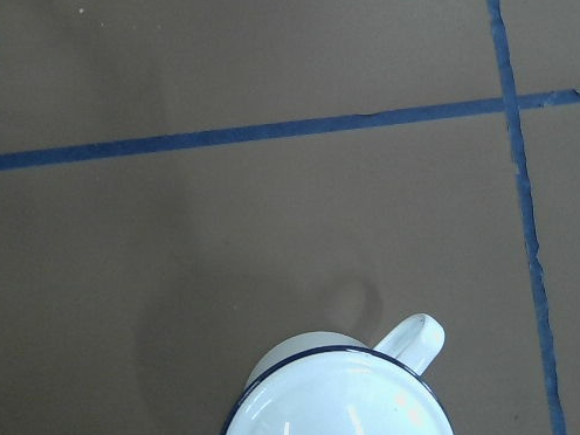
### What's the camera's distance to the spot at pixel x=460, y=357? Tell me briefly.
359 mm, roughly.

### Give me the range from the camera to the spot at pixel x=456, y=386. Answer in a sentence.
The depth is 357 mm.

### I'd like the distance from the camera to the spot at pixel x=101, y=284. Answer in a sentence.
That's 362 mm.

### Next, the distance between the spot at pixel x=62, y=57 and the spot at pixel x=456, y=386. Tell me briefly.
Close to 345 mm.

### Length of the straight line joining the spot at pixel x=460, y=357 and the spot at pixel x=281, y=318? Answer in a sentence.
It comes to 123 mm.

